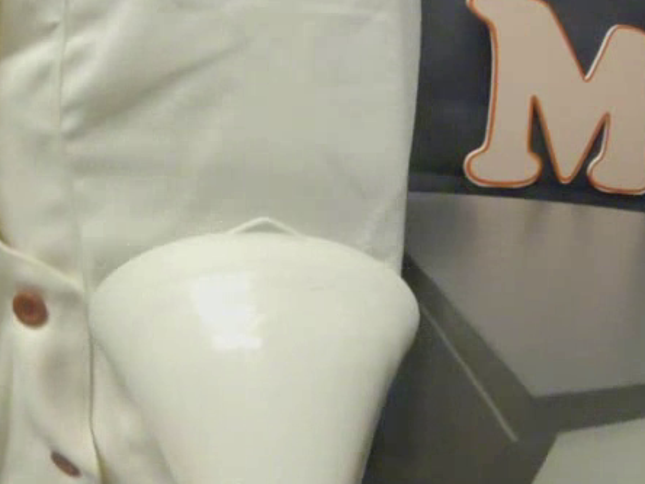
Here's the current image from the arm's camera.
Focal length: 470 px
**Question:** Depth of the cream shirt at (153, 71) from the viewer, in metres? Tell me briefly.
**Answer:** The cream shirt at (153, 71) has a depth from the camera of 0.127m.

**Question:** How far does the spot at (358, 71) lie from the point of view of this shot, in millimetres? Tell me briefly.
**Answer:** The z-distance from the camera to the spot at (358, 71) is 143mm.

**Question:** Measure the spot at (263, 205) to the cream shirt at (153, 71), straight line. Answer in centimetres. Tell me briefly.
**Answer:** From the spot at (263, 205) to the cream shirt at (153, 71) it is 6.0cm.

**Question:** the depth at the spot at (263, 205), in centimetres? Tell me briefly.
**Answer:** In this image, the depth of the spot at (263, 205) is roughly 14.2cm.

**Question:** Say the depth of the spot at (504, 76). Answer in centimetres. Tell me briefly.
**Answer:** From the viewpoint of this photo, the spot at (504, 76) is 50.2cm away.

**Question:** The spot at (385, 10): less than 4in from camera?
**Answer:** no

